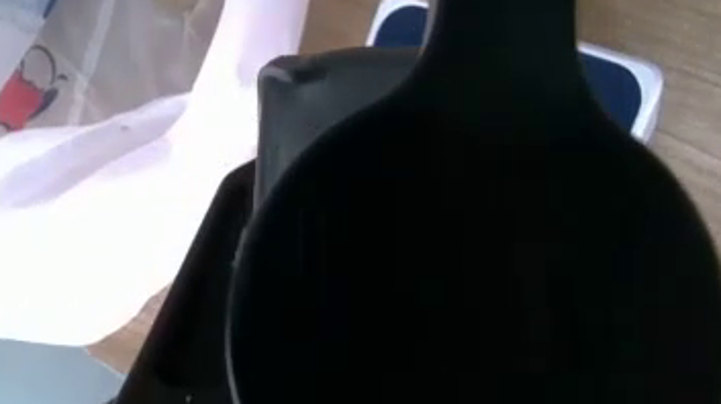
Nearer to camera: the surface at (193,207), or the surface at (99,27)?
surface at (193,207)
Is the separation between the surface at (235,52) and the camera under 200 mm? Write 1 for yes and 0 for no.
0
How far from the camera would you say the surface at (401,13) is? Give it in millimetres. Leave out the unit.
235
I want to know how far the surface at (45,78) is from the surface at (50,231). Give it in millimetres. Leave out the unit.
141
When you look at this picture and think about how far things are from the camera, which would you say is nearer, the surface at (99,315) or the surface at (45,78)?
surface at (99,315)
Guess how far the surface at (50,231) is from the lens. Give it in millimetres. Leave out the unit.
258
